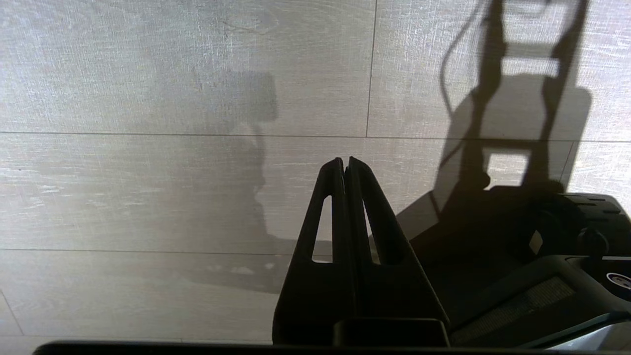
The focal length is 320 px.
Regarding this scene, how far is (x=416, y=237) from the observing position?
492 millimetres

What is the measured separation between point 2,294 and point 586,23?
970mm

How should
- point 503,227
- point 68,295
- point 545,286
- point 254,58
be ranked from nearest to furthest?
point 545,286 → point 254,58 → point 503,227 → point 68,295

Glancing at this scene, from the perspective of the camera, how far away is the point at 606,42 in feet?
1.233

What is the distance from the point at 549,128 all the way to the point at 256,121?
38.8cm

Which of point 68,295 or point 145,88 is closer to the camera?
point 145,88

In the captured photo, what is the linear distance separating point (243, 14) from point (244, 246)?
327 mm

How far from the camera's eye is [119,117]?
42.4 centimetres

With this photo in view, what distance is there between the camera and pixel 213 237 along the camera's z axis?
499 millimetres

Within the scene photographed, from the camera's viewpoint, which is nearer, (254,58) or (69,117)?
(254,58)

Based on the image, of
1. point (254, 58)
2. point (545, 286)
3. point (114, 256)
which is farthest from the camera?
point (114, 256)

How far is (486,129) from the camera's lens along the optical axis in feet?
1.385

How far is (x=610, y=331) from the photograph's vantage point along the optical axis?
0.236 metres

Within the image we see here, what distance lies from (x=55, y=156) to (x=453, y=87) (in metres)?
0.551

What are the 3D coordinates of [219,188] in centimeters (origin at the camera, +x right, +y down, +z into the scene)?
(-14.1, 1.2, 46.3)

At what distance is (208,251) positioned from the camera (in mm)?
511

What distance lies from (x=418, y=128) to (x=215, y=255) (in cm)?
36.3

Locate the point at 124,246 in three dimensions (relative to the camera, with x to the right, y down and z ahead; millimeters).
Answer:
(-309, 108, 513)

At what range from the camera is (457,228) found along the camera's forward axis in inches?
19.05

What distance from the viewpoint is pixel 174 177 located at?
0.458 metres

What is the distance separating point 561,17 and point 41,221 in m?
0.769

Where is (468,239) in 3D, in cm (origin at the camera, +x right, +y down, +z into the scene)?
(23.4, 9.2, 49.1)

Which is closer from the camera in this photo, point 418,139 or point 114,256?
point 418,139
